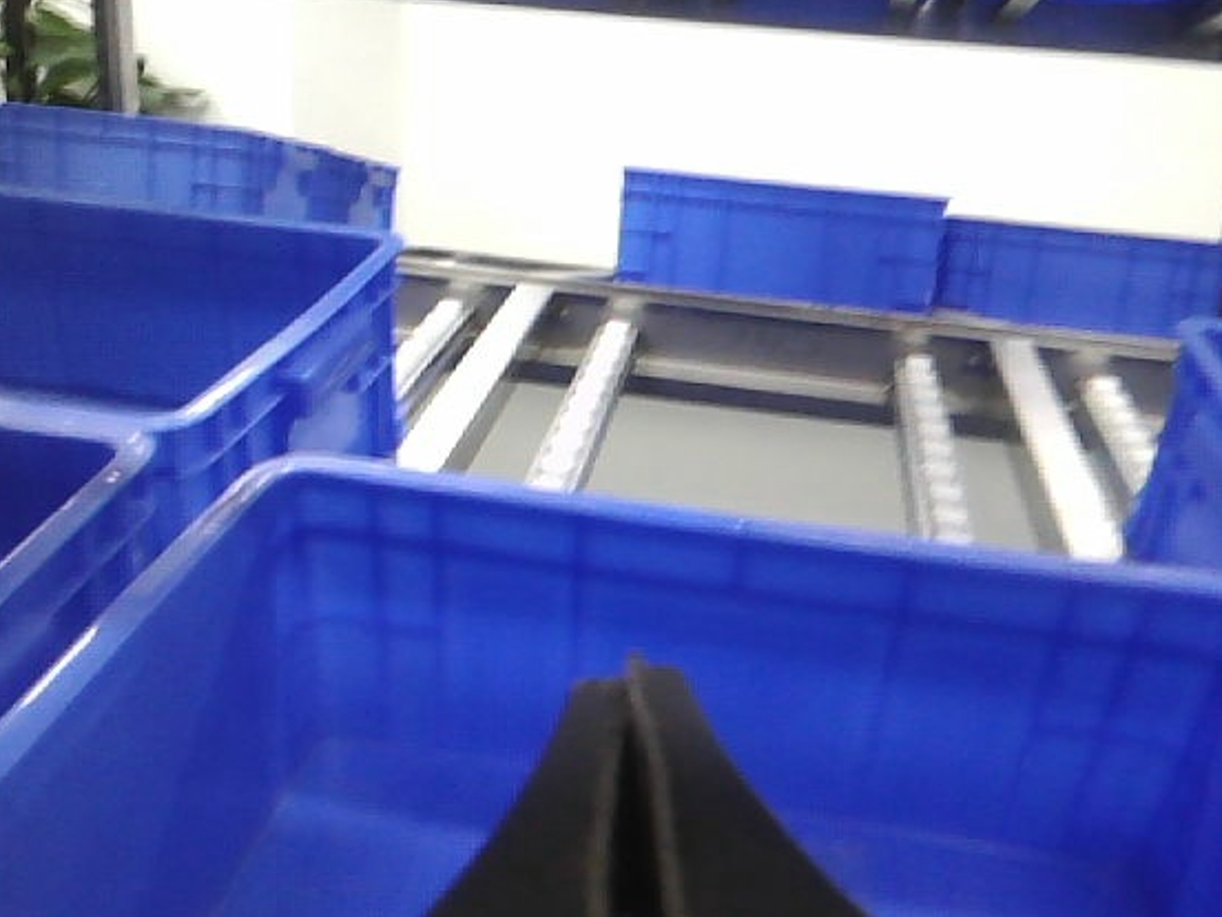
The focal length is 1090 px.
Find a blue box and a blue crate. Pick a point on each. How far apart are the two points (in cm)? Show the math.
Blue box: at (149, 160), depth ≈ 155.9 cm
Blue crate: at (778, 240), depth ≈ 147.1 cm
Difference in the image plane ≈ 88.9 cm
Depth difference = 155.9 - 147.1 = 8.8 cm
Distance = √(difference in the image plane² + depth difference²) = √(88.9² + 8.8²) = 89.3 cm
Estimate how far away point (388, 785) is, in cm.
53.1
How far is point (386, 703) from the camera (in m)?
0.536
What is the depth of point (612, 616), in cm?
48.7
